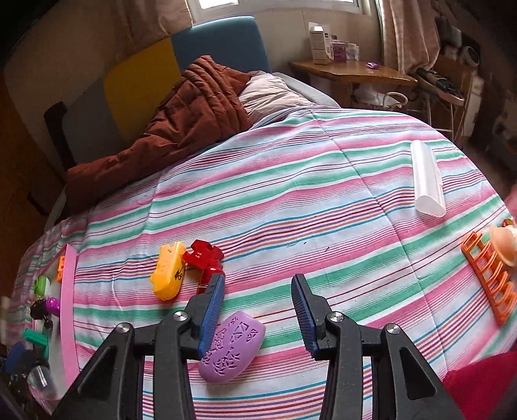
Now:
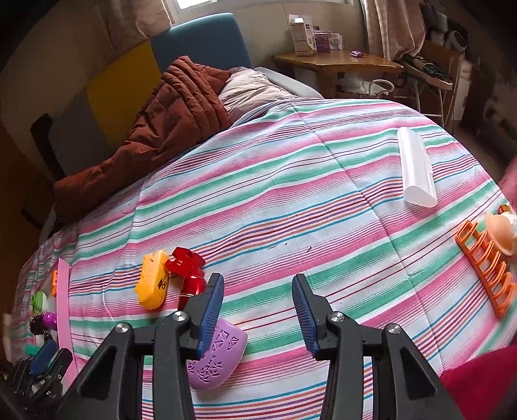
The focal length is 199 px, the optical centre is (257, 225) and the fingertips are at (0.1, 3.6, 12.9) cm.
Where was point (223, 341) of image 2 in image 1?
[242, 333]
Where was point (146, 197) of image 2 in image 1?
[164, 190]
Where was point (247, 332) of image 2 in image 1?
[266, 325]
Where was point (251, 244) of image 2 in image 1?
[272, 241]
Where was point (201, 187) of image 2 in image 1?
[221, 184]
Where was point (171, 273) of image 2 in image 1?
[188, 265]
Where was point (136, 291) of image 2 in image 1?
[151, 281]
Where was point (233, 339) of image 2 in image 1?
[253, 331]
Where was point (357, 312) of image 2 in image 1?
[370, 310]
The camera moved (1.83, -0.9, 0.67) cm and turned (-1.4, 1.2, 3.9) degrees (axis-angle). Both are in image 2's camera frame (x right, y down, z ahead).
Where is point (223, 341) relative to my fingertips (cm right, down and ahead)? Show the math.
Match in image 1: (242, 333)
Lens distortion: too large to triangulate
Depth by eye ≈ 13.9 cm
Right of the camera ≈ -2.7 cm
Down from the camera ≈ 9.3 cm
From the fingertips = (right, down, depth) - fingertips = (-2.7, 9.3, 13.9) - (0.1, 3.6, 12.9) = (-2.8, 5.7, 1.0) cm
Would closing now pinch that exact spot? no
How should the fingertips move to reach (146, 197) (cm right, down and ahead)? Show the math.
Match in image 1: (164, 190)
Lens distortion: too large to triangulate
Depth by eye ≈ 29.4 cm
Right of the camera ≈ -18.5 cm
Down from the camera ≈ -4.8 cm
From the fingertips = (right, down, depth) - fingertips = (-18.5, -4.8, 29.4) - (0.1, 3.6, 12.9) = (-18.6, -8.4, 16.5) cm
Would closing now pinch that exact spot? no
